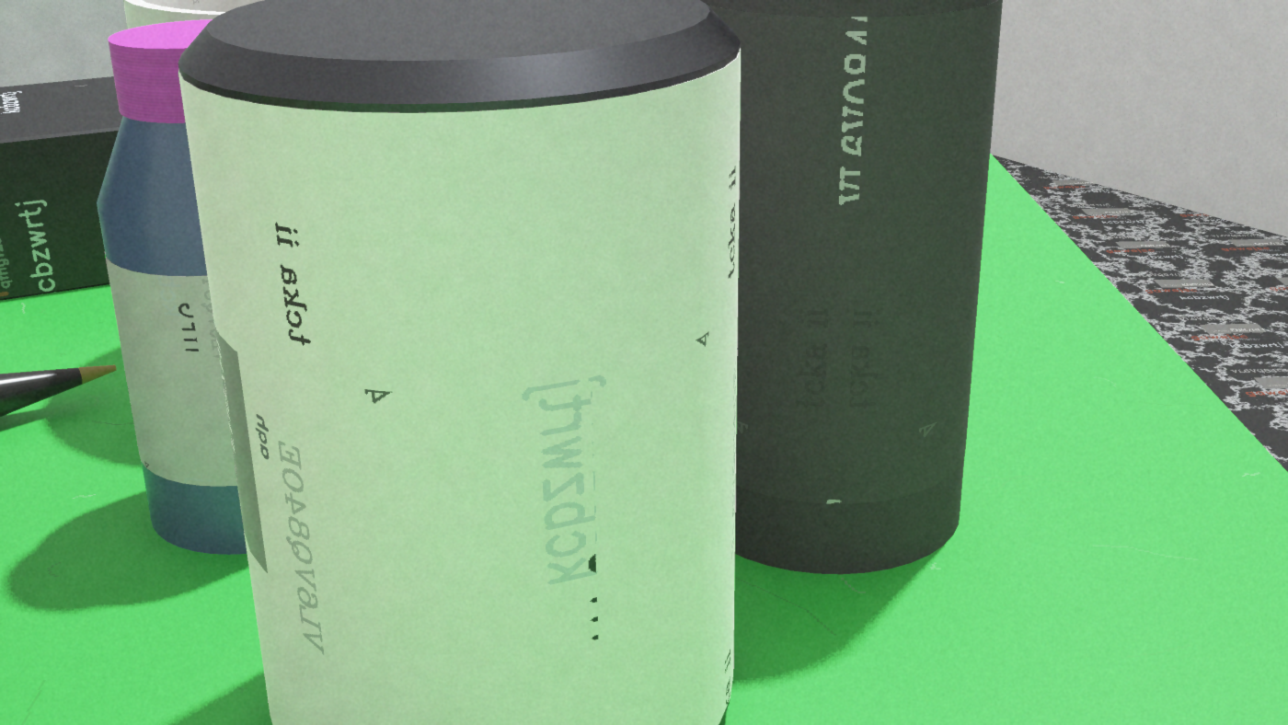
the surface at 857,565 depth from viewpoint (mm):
265
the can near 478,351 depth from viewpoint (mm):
169
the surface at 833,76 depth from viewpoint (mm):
229
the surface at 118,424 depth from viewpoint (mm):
331
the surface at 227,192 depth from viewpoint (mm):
173
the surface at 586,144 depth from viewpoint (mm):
163
